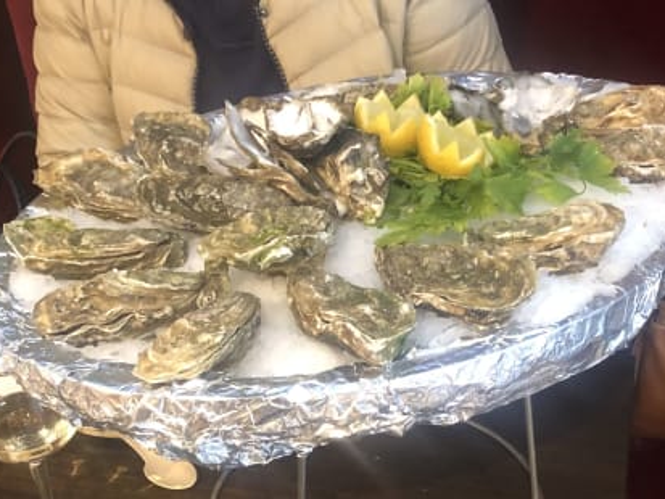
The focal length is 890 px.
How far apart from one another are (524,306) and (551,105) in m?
0.34

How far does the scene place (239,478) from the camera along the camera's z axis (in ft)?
3.47

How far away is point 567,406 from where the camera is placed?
44.6 inches

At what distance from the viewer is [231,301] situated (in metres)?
0.74

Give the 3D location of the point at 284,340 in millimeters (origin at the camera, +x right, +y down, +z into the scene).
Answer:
(-40, 75, 741)

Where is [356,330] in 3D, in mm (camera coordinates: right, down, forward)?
(19, 63, 691)

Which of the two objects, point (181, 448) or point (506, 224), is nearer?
point (181, 448)

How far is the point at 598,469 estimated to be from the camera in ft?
3.45

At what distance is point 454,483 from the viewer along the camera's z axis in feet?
3.44

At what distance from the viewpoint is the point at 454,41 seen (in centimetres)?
146

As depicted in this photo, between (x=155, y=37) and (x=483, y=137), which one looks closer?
(x=483, y=137)

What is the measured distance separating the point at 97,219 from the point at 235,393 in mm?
327

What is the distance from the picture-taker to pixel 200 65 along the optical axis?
1.45 meters

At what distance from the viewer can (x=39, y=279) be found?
84 centimetres

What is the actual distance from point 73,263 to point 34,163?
1232 millimetres

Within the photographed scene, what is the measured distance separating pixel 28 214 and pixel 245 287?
28 cm

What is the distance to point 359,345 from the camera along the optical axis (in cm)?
69

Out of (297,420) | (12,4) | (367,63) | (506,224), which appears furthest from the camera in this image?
(12,4)

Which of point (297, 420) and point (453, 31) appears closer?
point (297, 420)

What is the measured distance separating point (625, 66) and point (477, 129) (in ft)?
2.74

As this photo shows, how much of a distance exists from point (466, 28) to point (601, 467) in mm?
752

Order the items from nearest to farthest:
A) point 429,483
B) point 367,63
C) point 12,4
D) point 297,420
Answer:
1. point 297,420
2. point 429,483
3. point 367,63
4. point 12,4

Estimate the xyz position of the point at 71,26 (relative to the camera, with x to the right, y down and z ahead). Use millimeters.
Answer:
(-437, -375, 1530)
